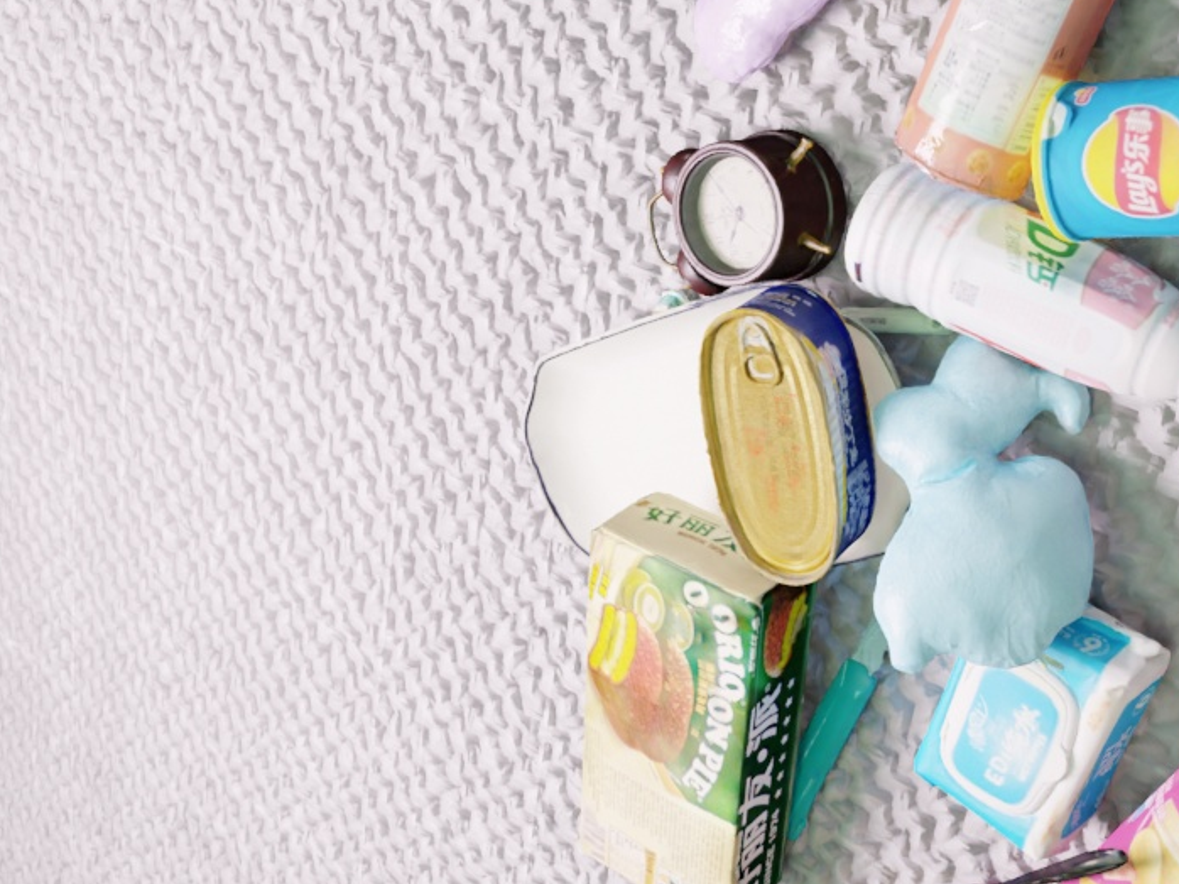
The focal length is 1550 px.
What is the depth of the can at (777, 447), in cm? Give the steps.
Opposite edges: (764, 289), (813, 576)
True size ≈ 14.7 cm
Size in the image = √((813 - 764)² + (576 - 289)²) = 291 px
Depth = focal length · true size / size in the image = 1550 · 14.7 / 291 = 78.3 cm
